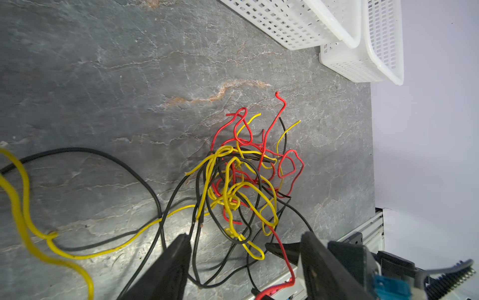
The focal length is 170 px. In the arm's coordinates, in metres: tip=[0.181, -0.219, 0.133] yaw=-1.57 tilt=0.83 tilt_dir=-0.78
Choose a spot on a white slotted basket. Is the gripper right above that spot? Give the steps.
White slotted basket: at (303, 23)
Where the gripper would land: (174, 204)
Offset right in the picture ≈ 0.135 m
Offset up in the picture ≈ 0.216 m
Picture right, in the arm's axes = (cos(yaw), sin(yaw)) = (cos(-1.57), sin(-1.57)) = (0.001, -1.000)
Picture up, in the arm's axes = (-sin(yaw), cos(yaw)) = (1.000, 0.001)
Move = offset right · picture right + offset up · picture up = 0.135 · (0.001, -1.000) + 0.216 · (1.000, 0.001) = (0.216, -0.135) m
Target = tip + move = (0.181, -0.219) + (0.216, -0.135) = (0.397, -0.354) m
Length of the move = √(0.216² + (-0.135)²) = 0.255 m
Lined up (within 0.02 m)? 0.255 ≥ 0.02, so no
